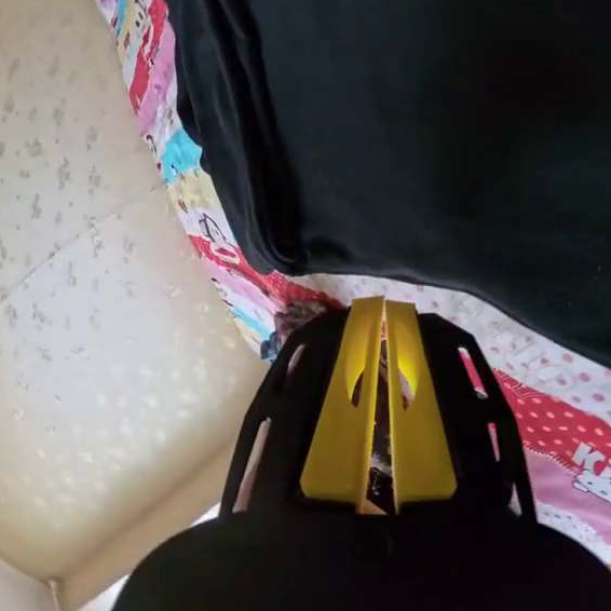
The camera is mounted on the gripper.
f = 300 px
### Could you check which is nearer to the camera, pixel (175, 144) or pixel (568, 205)? Tell me briefly.
Of pixel (175, 144) and pixel (568, 205), the camera is closer to pixel (568, 205).

### What distance is there between pixel (175, 144) and pixel (132, 455) in mm? Tell me briefly.
Pixel (175, 144) and pixel (132, 455) are 1523 millimetres apart.

### What's the z-distance of pixel (132, 455) from the camera in mm? Tell me briefly.
The distance from the camera to pixel (132, 455) is 1448 millimetres.

### What's nearer the camera in this picture, pixel (253, 91) or pixel (157, 520)? Tell me briefly.
In the comparison between pixel (253, 91) and pixel (157, 520), the closer to the camera is pixel (253, 91).

### How far from the camera would you say pixel (533, 63) is in mm? Tell me briefly.
The distance between the lens and pixel (533, 63) is 88 millimetres.

### Determine whether pixel (565, 421) is positioned at a distance of less than 440 millimetres from the camera. Answer yes or no.
Yes.

### Any idea how far pixel (253, 91) is from pixel (565, 421) in mm? Tell me briefly.
A straight line from pixel (253, 91) to pixel (565, 421) would be 459 millimetres long.

